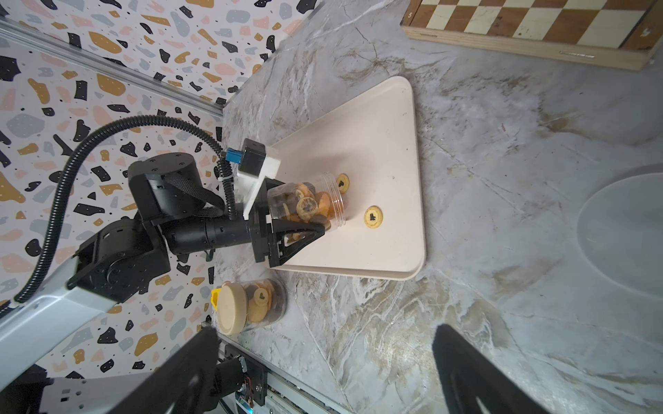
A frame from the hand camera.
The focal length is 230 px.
Is the chessboard at 519,25 inside 5 in of the manipulator's finger tips? Return a boolean.
false
Relative to where the hand is now, is the cream tray at 387,143 left or right?
right
Should the gripper go up or down in the onboard camera view so it's aimed squarely at the cream tray at 387,143?
up
